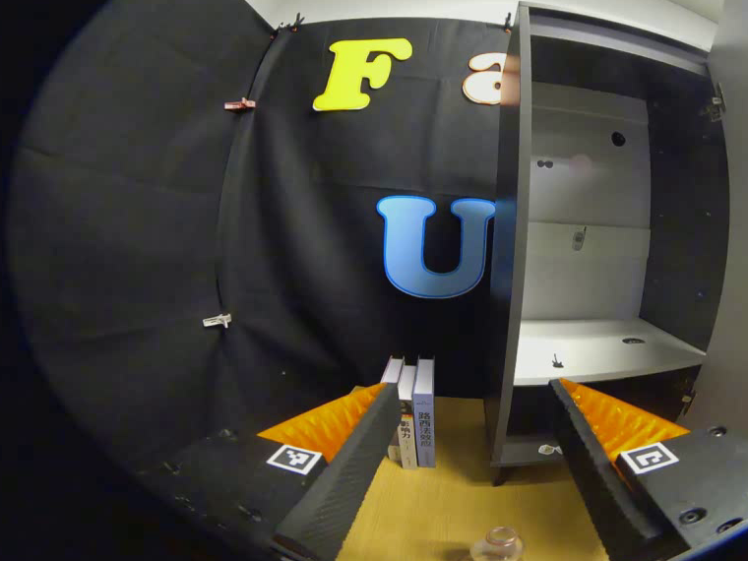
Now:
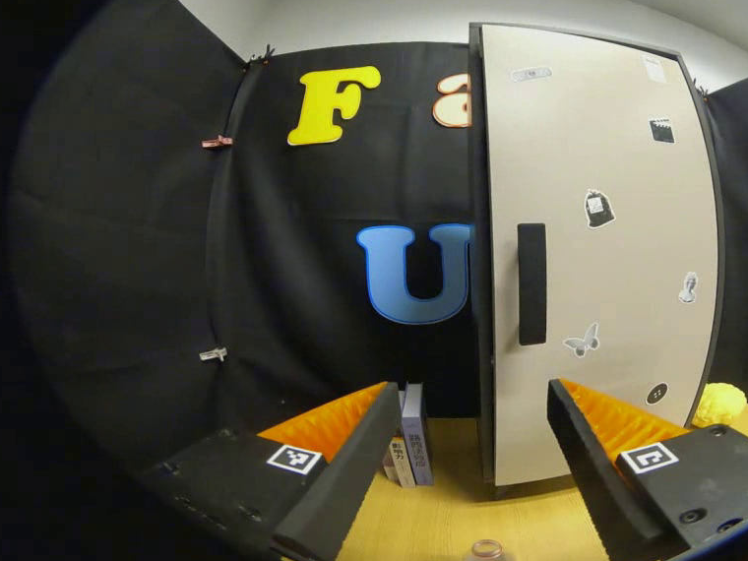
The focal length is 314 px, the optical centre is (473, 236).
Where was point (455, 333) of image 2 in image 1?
[471, 307]
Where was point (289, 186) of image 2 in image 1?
[311, 151]
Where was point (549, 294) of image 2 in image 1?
moved
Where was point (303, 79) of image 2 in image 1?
[333, 47]
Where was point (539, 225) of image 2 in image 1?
moved
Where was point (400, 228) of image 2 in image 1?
[421, 200]
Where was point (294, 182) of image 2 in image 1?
[317, 148]
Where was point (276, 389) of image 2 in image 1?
[278, 358]
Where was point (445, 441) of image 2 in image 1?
[452, 420]
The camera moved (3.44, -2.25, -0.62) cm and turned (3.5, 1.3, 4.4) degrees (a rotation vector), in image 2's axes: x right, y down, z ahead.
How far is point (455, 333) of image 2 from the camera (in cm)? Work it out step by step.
Match in image 1: (471, 307)
Lens distortion: too large to triangulate
Depth by eye ≈ 77.6 cm
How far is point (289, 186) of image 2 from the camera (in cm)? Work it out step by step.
Match in image 1: (311, 151)
Lens distortion: too large to triangulate
Depth by eye ≈ 75.2 cm
